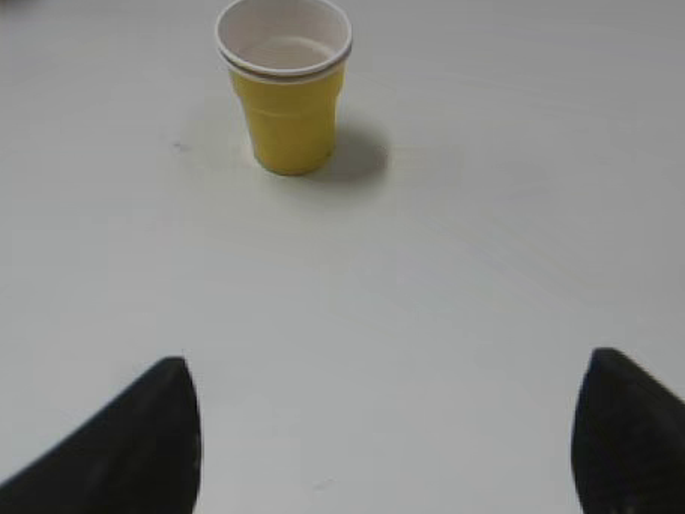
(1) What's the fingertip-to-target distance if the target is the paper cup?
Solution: Something like 34 centimetres.
